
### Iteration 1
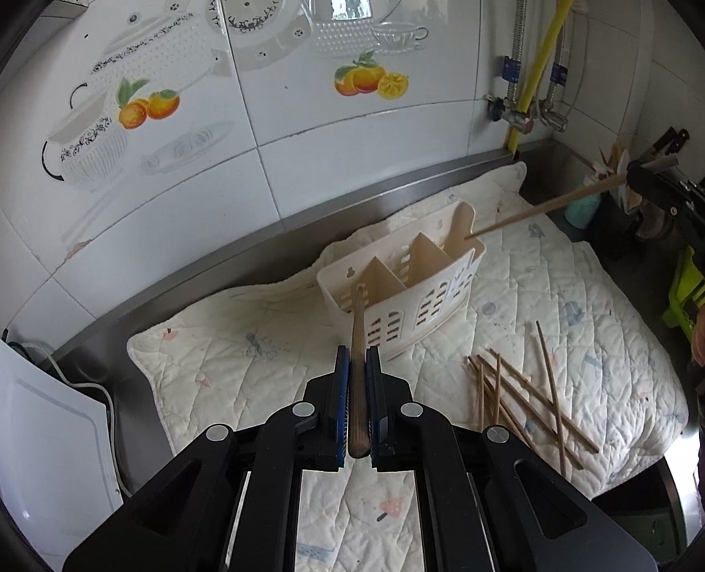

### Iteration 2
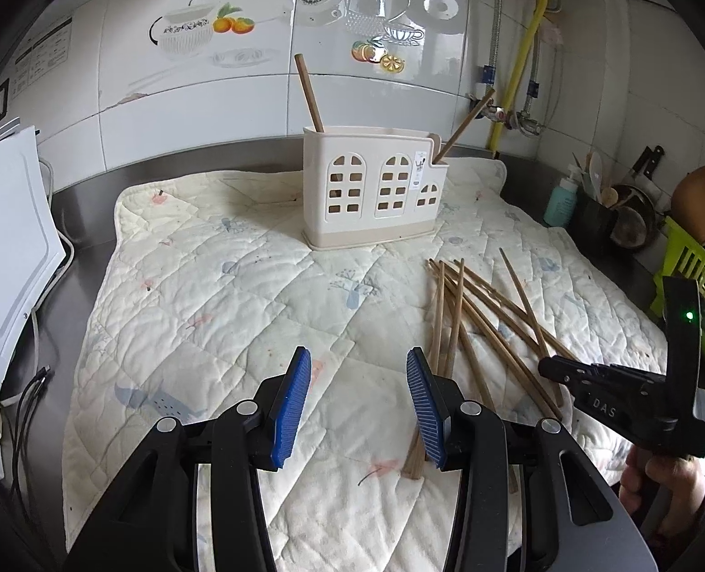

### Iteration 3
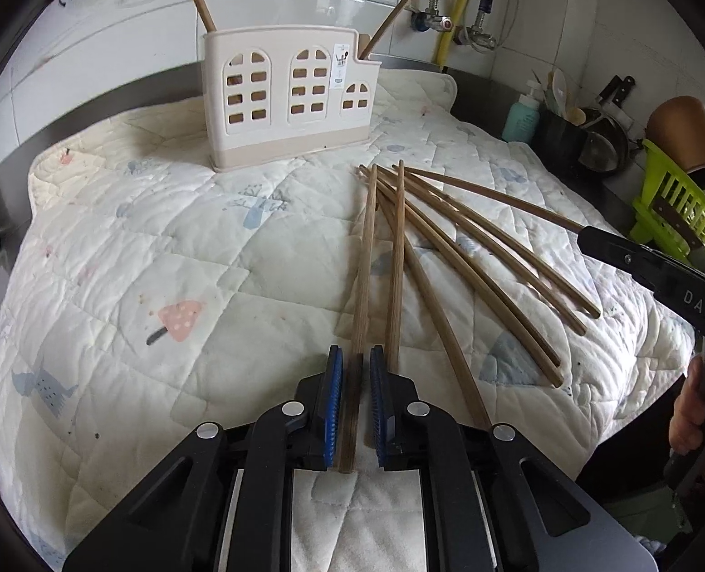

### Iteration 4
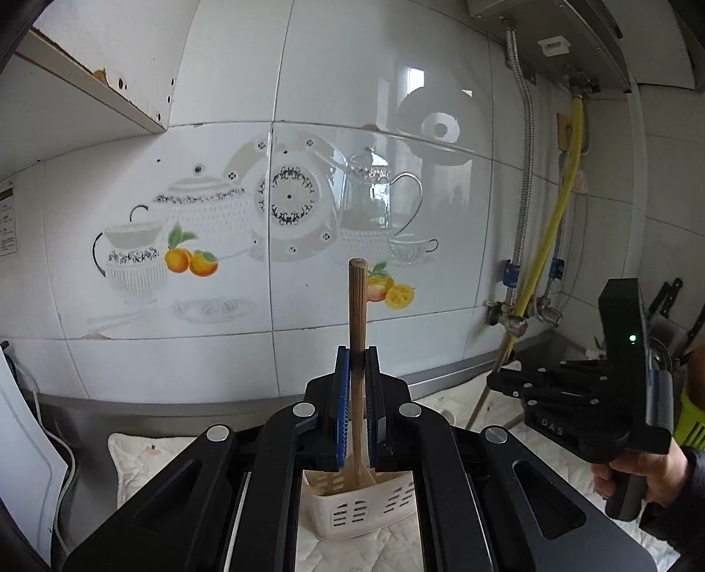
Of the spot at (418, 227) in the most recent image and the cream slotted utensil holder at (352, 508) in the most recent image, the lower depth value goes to the cream slotted utensil holder at (352, 508) in the most recent image.
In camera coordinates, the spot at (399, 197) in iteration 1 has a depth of 39.1 centimeters.
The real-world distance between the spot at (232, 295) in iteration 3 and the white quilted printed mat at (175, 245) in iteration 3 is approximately 7.0 centimeters.
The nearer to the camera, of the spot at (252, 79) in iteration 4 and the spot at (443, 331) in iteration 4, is the spot at (252, 79) in iteration 4.
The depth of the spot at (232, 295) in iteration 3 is 14.6 centimeters.
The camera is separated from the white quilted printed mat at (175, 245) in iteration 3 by 16.6 centimeters.
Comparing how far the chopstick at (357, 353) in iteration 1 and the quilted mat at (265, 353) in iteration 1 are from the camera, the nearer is the chopstick.
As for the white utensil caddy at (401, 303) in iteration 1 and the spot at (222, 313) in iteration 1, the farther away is the spot at (222, 313) in iteration 1.
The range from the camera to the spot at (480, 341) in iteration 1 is 34.6 centimeters.
